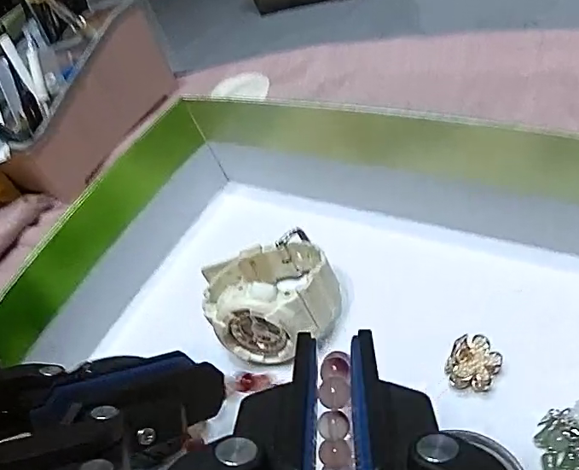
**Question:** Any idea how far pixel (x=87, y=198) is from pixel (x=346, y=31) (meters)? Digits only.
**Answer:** 1.299

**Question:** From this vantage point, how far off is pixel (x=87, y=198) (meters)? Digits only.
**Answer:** 0.268

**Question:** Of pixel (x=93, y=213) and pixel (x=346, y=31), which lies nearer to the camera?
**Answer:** pixel (x=93, y=213)

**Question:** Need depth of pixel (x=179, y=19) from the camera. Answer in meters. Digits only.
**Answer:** 1.998

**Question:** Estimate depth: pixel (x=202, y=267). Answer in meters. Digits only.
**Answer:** 0.305

